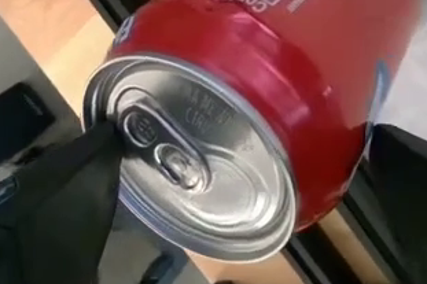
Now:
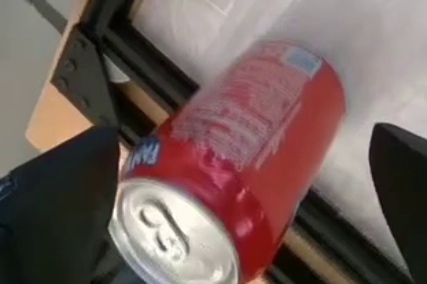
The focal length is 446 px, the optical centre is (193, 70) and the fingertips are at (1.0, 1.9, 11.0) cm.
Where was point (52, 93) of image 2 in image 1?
out of view
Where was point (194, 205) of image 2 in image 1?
[207, 81]
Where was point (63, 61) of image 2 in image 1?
out of view
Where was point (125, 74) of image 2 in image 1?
out of view
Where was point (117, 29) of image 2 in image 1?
out of view
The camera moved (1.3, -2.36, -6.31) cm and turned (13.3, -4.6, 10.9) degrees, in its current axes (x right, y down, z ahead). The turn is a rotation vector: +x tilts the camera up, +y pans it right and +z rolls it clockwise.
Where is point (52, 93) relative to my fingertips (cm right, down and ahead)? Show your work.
In image 1: out of view, so can't triangulate
Estimated depth ~ 34.7 cm
Right of the camera = (x - centre x) * depth / focal length = (52 - 193) * 34.7 / 446 = -11.0 cm
Down from the camera = (y - centre y) * depth / focal length = (93 - 70) * 34.7 / 446 = 1.8 cm
Offset = (right, down, depth) - fingertips = (-11.0, 1.8, 34.7) - (1.0, 1.9, 11.0) = (-12.0, -0.1, 23.7) cm
If I closed now, would that point be between the fingertips? no
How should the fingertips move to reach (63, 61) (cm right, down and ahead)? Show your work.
In image 1: out of view, so can't triangulate
Estimated depth ~ 30.3 cm
Right of the camera = (x - centre x) * depth / focal length = (63 - 193) * 30.3 / 446 = -8.8 cm
Down from the camera = (y - centre y) * depth / focal length = (61 - 70) * 30.3 / 446 = -0.6 cm
Offset = (right, down, depth) - fingertips = (-8.8, -0.6, 30.3) - (1.0, 1.9, 11.0) = (-9.8, -2.5, 19.3) cm
If I closed now, would that point be between the fingertips? no
